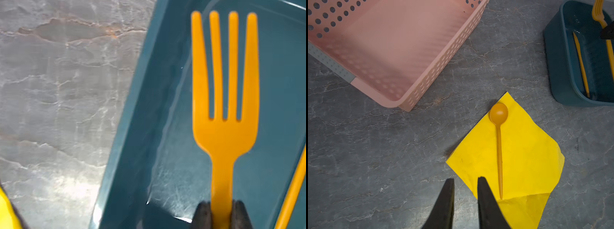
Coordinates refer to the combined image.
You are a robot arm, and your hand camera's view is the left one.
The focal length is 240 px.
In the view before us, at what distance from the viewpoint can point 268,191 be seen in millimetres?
184

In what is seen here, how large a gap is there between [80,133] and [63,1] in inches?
3.76

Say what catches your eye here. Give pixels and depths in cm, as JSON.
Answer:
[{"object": "fork", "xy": [223, 128], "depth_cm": 8.2}, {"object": "teal tray", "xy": [134, 94], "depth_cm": 12.6}]

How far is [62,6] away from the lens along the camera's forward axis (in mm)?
196

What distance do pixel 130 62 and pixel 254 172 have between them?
125 millimetres

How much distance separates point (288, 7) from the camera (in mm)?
147

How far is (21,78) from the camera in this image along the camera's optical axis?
219 mm

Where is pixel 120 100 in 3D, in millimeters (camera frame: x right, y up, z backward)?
(-23, 12, -202)

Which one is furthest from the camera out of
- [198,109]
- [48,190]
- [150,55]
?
[48,190]

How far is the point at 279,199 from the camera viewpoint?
183 mm

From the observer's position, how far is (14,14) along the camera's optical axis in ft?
0.681

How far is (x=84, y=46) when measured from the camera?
200 mm

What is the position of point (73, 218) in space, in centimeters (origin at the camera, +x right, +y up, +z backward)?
(-5.9, -7.7, -23.7)

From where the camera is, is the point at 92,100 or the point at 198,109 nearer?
the point at 198,109

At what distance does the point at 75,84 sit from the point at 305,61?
0.579 ft

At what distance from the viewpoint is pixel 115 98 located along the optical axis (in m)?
0.203

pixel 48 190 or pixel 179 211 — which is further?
pixel 48 190

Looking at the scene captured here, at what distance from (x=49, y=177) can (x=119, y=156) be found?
0.119 metres
